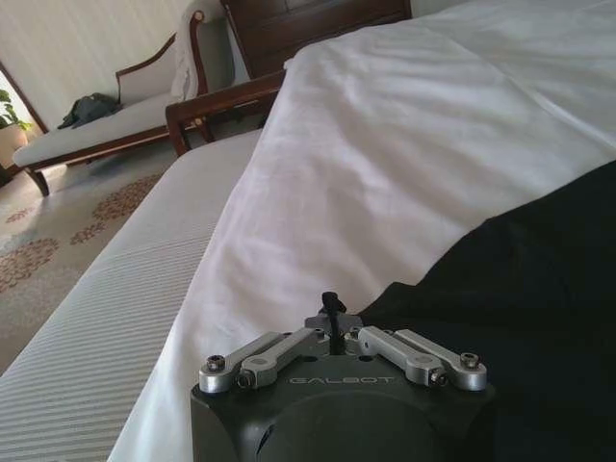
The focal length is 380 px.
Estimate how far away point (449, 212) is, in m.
0.32
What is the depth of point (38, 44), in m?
3.08
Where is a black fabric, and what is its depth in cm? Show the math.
Location: (94, 106)
Edge pixels: (63, 118), (114, 99)
Apparent size = √((114 − 63)² + (118 − 99)²) = 54 px
Actual size ≈ 44.1 cm
Distance from the camera = focal length × actual size / apparent size = 380 × 44.1 / 54 = 310.3 cm
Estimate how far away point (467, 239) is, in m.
0.28
